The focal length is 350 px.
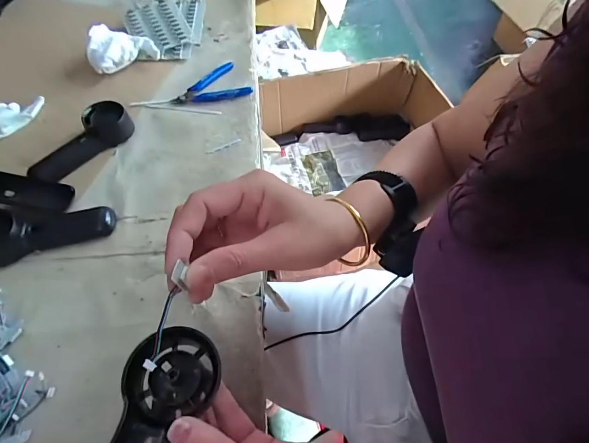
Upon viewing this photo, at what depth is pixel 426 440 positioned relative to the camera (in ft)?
1.046

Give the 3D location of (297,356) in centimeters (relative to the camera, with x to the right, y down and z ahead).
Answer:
(0.4, 18.9, 49.2)

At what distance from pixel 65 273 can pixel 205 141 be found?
242 mm

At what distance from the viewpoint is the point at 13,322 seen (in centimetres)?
35.5

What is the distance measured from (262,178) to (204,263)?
70 mm

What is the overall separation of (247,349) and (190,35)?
1.806 ft

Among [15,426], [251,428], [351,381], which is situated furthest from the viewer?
[351,381]

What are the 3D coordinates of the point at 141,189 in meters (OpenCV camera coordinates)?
(-0.199, -0.042, 0.456)

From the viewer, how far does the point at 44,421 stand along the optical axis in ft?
1.020

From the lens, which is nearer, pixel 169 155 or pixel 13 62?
pixel 169 155

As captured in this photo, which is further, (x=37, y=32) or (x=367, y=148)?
(x=367, y=148)

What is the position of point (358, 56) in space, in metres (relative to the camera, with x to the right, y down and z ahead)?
(0.353, -0.911, 1.935)

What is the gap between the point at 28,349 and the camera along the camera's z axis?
34.2 centimetres

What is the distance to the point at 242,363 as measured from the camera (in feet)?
1.123

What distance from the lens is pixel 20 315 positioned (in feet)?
1.186

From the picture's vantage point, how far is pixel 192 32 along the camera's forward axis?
63.0 cm

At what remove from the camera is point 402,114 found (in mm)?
1021

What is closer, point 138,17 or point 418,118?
point 138,17

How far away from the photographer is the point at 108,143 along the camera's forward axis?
47.7cm

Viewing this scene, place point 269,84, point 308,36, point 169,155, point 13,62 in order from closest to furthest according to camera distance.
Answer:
point 169,155 < point 13,62 < point 269,84 < point 308,36

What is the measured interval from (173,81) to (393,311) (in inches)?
20.21

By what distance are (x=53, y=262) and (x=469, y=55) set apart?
2.064 meters

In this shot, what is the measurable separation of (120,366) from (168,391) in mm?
120
